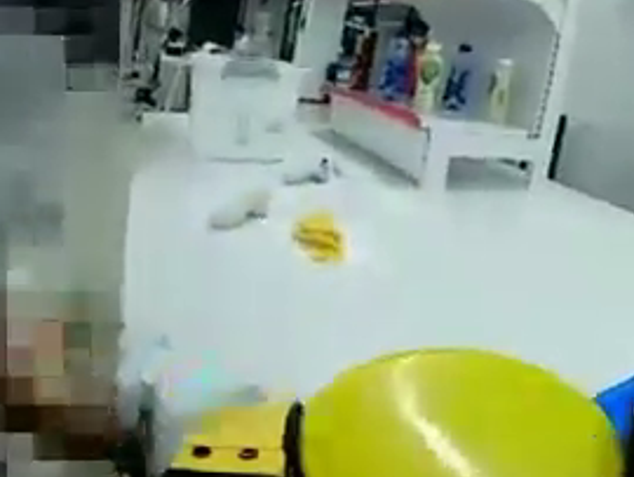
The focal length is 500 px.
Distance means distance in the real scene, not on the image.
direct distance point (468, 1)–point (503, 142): 40.9 cm
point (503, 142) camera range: 117.0 cm
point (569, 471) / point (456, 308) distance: 53.2 cm
